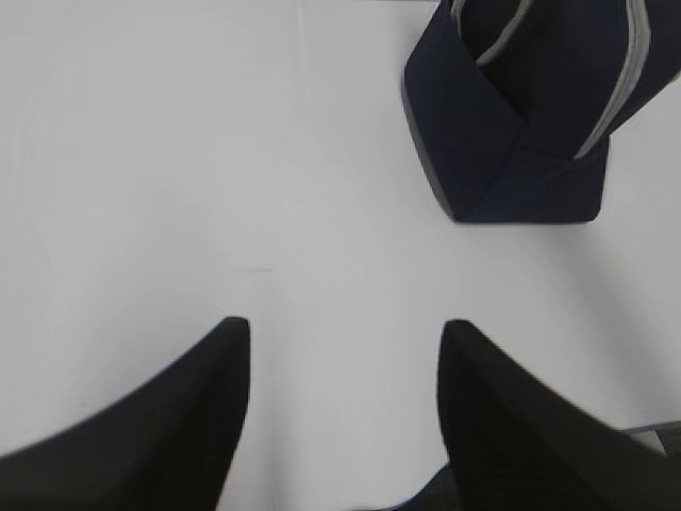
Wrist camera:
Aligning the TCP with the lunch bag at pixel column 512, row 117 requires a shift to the right.
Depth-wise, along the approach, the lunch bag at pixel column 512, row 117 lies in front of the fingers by 30 centimetres.
